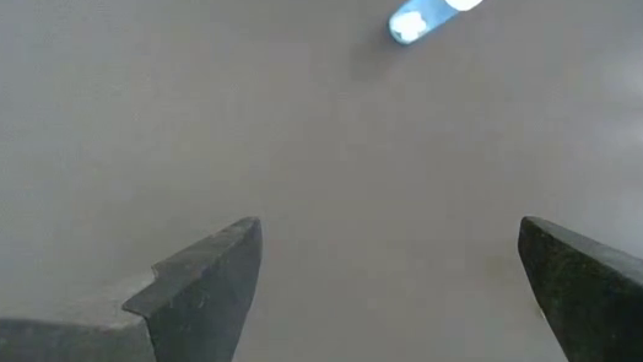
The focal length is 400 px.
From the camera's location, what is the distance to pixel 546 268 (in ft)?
0.294

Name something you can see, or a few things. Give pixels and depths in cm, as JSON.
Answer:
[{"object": "teal-blue bottle", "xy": [432, 0], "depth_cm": 20.8}]

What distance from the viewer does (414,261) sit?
0.812 feet

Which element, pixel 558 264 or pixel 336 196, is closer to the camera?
pixel 558 264

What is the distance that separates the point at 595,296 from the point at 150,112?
195 mm

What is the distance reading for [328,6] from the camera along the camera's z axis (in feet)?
0.780

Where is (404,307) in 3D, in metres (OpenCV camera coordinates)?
(0.051, 0.078, 0.243)

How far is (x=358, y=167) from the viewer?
238 millimetres

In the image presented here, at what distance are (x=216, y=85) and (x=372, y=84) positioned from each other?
93mm

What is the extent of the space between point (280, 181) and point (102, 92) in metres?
0.095

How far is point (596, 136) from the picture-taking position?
31.6 centimetres

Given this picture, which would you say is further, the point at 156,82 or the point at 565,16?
the point at 565,16

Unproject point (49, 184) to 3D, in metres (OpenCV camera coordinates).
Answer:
(-0.121, 0.001, 0.185)

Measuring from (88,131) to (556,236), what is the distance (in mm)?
195

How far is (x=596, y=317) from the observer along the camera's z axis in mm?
74

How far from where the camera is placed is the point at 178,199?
7.98 inches

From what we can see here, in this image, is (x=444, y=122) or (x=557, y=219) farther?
(x=557, y=219)

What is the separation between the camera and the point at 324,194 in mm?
230
